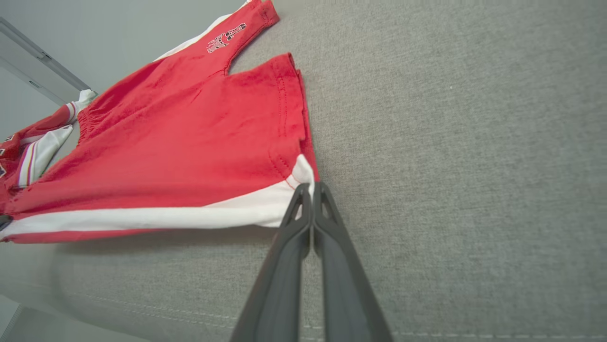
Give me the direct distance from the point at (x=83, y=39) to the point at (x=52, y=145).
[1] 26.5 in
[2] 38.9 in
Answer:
[1]
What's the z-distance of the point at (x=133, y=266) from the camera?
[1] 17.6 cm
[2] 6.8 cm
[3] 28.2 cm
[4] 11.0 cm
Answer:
[1]
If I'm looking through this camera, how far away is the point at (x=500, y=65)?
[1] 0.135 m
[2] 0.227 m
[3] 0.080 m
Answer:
[1]
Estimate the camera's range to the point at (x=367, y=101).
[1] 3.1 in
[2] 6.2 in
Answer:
[2]
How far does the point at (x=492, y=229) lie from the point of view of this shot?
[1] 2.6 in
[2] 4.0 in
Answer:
[2]
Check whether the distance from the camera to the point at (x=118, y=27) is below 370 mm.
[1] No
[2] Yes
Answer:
[1]
